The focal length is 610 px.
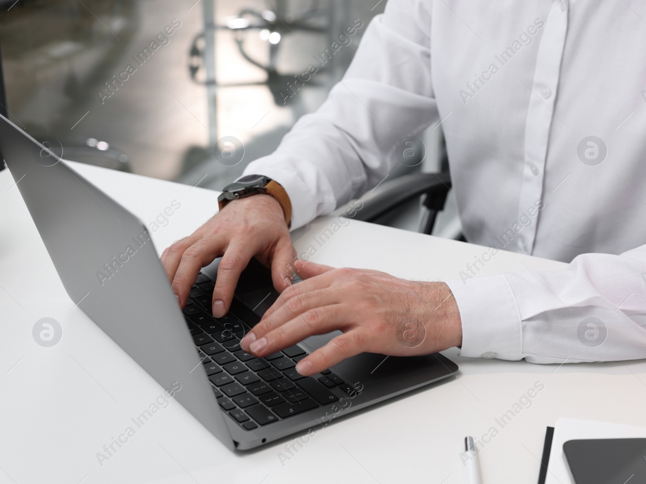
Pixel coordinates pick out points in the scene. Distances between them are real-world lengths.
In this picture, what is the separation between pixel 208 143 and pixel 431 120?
6.57 ft

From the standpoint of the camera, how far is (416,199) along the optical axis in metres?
1.37

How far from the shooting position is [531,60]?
116 cm

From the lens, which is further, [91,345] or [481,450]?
[91,345]

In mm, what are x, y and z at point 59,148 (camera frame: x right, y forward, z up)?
(-1136, 2639, 405)

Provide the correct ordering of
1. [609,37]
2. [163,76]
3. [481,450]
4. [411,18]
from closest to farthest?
[481,450], [609,37], [411,18], [163,76]

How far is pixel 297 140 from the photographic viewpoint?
124cm

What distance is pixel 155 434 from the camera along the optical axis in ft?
2.03

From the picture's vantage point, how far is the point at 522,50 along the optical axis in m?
1.17

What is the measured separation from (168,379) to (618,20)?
0.95 meters

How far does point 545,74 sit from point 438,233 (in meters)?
1.59

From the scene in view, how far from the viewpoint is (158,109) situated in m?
3.03

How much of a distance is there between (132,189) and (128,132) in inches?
74.7

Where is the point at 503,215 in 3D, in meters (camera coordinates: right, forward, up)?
(0.39, 1.33, 0.06)

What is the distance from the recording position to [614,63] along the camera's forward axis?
1.08 meters

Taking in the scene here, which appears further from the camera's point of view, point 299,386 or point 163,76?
point 163,76

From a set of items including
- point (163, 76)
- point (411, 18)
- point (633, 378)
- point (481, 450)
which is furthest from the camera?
point (163, 76)

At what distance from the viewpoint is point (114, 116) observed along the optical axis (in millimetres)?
2917

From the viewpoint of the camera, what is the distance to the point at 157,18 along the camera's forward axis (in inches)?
113

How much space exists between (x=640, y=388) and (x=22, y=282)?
2.73 feet

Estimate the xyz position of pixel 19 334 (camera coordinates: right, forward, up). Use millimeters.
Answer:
(-387, 781, -118)

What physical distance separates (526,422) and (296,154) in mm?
705

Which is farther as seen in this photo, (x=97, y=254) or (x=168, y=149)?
(x=168, y=149)
